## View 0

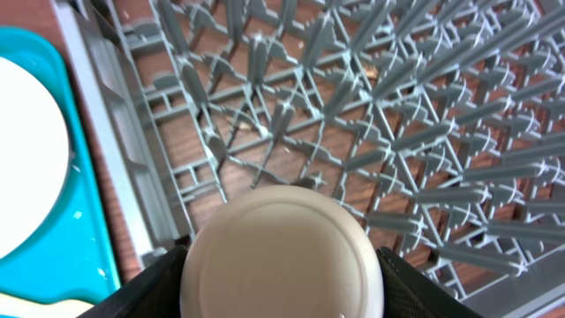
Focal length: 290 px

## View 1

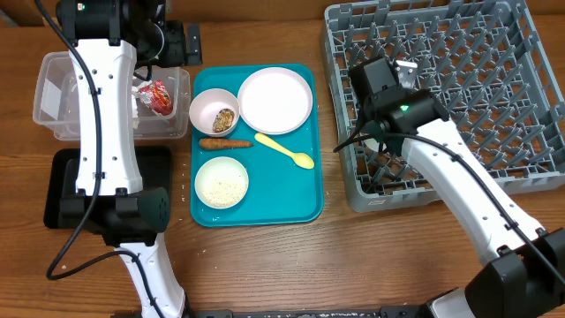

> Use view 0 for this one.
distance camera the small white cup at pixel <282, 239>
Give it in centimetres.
8 cm.
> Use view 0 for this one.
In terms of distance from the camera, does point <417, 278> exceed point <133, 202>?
No.
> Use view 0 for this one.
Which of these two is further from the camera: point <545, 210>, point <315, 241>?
Point <545, 210>.
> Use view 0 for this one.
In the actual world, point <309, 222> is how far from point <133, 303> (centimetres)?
5 cm.
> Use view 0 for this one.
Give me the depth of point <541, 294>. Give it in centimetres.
23 cm.
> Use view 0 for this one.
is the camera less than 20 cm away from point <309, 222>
Yes.
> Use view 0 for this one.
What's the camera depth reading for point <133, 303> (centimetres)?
6 cm.
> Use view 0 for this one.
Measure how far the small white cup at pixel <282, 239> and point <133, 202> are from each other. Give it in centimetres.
11 cm.
